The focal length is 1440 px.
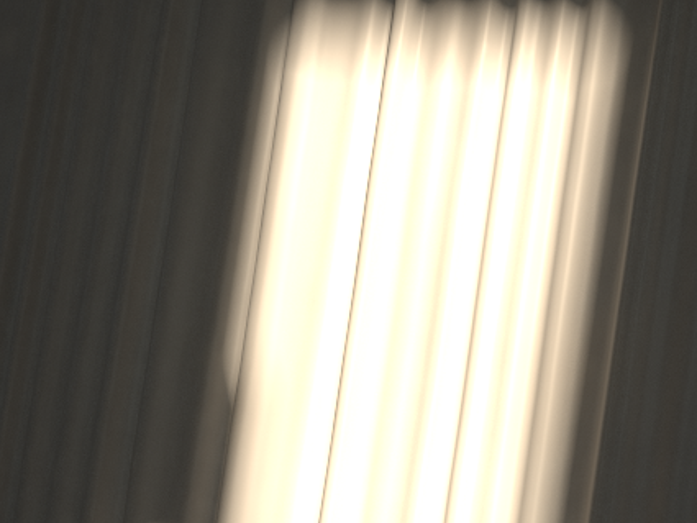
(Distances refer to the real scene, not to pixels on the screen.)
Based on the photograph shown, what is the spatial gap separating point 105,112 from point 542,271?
2694 mm

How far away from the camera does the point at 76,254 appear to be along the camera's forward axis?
824 centimetres

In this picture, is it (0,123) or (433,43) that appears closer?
(433,43)

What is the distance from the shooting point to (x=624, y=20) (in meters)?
7.31

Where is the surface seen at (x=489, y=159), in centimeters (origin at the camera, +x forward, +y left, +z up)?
(745, -71, 51)

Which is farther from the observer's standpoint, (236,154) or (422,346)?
(236,154)

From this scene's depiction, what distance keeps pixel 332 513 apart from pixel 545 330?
1402 millimetres

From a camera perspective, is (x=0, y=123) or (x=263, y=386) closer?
(x=263, y=386)

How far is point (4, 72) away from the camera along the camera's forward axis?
8.68 metres

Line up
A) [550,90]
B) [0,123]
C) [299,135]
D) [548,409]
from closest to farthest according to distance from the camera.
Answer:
1. [548,409]
2. [550,90]
3. [299,135]
4. [0,123]

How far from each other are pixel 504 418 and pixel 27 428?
2.73 metres

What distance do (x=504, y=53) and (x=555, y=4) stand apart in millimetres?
348

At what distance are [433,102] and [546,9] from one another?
0.72 m

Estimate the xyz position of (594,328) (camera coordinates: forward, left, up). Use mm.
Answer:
(6963, -1183, -311)

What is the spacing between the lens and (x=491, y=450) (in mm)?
6990

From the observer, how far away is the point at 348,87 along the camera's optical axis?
25.6 ft

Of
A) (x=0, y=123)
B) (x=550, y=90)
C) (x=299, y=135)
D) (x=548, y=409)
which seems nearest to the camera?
(x=548, y=409)

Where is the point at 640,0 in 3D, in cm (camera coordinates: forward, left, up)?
(730, -143, 126)

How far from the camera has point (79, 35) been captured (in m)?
8.56

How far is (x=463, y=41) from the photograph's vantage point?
7618mm

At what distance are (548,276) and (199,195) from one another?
6.53 feet

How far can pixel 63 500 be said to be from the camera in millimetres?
7860

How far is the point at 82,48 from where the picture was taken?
8548 mm
